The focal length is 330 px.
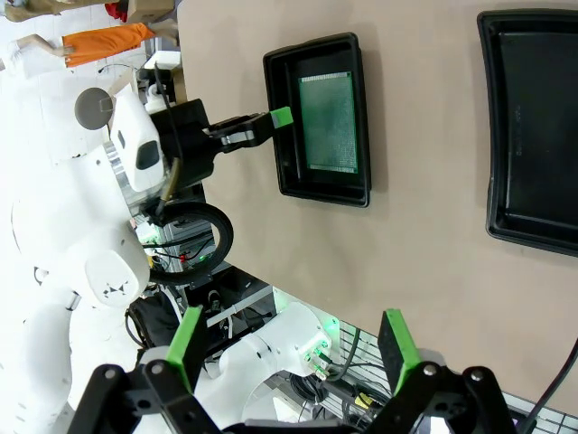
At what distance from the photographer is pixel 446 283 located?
32.7cm

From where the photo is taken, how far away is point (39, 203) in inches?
9.26

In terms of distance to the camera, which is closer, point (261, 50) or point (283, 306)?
point (261, 50)

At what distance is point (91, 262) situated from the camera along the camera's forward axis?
0.268 meters

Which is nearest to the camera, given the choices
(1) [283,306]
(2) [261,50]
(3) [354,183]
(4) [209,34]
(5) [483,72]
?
(5) [483,72]

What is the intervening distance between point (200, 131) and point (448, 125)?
248 mm

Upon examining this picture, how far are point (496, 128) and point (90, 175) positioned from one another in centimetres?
35.4

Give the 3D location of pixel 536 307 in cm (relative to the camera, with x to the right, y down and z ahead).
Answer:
(24.6, 8.2, 24.7)

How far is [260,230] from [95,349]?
109.92 inches

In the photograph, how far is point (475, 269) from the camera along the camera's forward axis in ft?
0.965

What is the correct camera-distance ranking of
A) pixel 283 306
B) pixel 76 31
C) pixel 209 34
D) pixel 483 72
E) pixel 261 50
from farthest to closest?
pixel 76 31
pixel 283 306
pixel 209 34
pixel 261 50
pixel 483 72

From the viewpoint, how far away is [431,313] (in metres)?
0.354

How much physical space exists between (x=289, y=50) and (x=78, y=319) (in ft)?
9.743

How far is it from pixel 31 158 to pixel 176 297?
77.66 inches

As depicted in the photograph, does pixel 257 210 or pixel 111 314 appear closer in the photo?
pixel 257 210

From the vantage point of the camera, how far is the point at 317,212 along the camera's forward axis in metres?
0.450

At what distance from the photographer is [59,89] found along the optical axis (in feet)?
7.257

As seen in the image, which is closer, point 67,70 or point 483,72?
point 483,72

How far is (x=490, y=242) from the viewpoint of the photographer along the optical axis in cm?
27.3

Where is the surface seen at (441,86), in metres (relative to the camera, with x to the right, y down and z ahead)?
(0.142, -0.130, 0.260)

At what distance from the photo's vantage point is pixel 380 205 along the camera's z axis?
0.364 meters

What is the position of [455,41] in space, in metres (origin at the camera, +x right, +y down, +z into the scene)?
(0.150, -0.166, 0.231)

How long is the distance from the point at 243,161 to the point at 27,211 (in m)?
0.370
